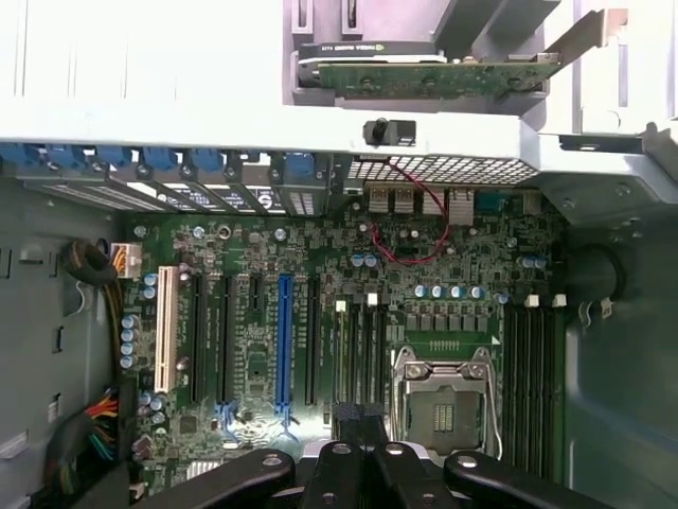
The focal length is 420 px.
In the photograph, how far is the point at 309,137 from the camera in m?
0.155

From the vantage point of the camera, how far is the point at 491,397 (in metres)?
0.301

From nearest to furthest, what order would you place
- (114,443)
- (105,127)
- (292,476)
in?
(292,476)
(105,127)
(114,443)

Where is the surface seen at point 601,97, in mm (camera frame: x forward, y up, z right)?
(326, 128, 208)

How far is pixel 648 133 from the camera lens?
0.175 meters

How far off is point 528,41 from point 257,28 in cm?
20.9

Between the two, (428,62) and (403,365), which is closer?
(428,62)

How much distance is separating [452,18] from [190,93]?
0.198m

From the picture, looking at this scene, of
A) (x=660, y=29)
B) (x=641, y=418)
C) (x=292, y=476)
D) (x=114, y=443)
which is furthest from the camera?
(x=660, y=29)

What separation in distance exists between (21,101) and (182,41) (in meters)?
0.194

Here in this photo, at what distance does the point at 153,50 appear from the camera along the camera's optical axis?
31.2cm

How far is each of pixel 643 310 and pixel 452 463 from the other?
0.700 feet

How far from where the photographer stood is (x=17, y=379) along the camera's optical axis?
20.8 cm

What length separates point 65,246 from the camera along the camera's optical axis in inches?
9.53

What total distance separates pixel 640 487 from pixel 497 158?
0.723 ft

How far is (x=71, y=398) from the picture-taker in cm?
25.2

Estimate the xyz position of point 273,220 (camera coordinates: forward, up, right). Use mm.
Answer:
(306, 29, -47)

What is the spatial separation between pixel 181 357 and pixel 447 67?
263mm

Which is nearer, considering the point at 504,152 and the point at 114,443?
the point at 504,152

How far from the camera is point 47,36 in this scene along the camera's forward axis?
308mm

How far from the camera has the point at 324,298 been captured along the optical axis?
11.98 inches

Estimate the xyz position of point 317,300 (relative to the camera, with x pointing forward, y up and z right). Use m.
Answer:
(0.299, -0.029, -0.015)

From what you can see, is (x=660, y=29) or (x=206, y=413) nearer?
(x=206, y=413)
